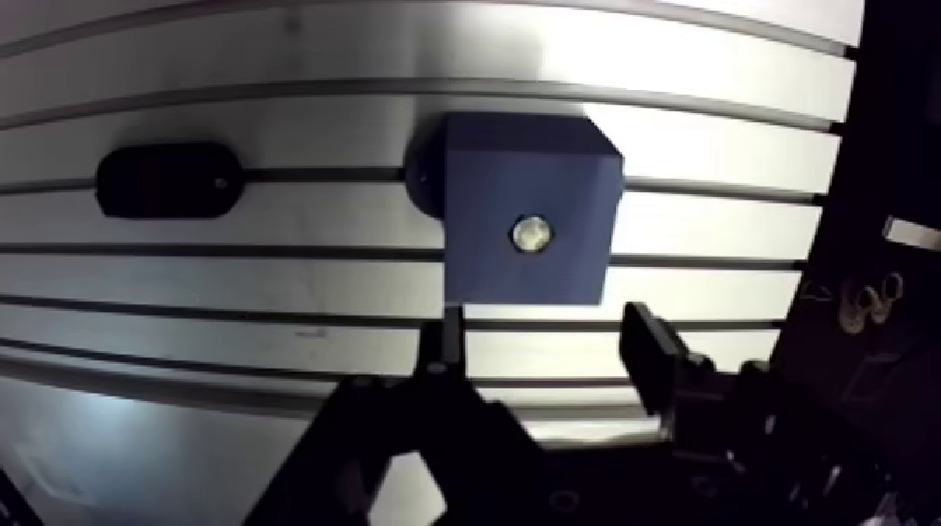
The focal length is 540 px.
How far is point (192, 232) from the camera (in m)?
0.31
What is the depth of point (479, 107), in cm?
27.1
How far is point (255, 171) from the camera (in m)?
0.30
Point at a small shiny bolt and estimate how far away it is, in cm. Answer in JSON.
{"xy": [531, 234], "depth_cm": 23.0}
